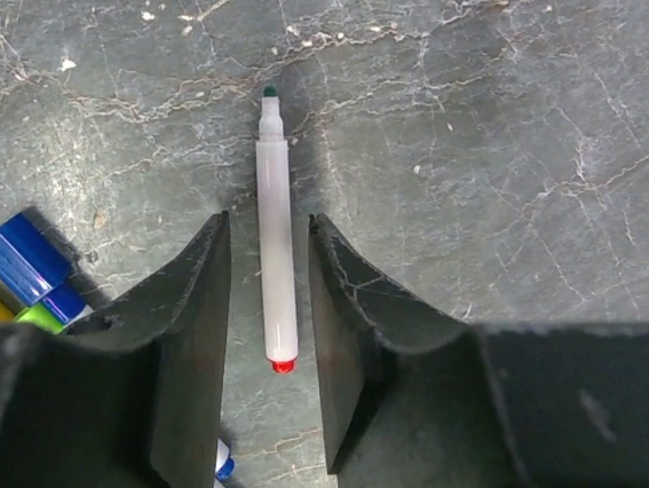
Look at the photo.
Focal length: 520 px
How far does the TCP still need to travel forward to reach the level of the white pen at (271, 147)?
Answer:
About 0.7 inches.
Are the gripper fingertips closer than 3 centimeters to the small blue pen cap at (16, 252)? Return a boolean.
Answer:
false
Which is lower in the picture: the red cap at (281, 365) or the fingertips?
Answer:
In the picture, the red cap at (281, 365) appears lower than the fingertips.
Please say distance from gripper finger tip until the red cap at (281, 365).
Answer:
The fingertips are 1.8 inches from the red cap at (281, 365).
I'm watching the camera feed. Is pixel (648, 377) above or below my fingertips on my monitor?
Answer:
In the 2D image, pixel (648, 377) is below the fingertips.
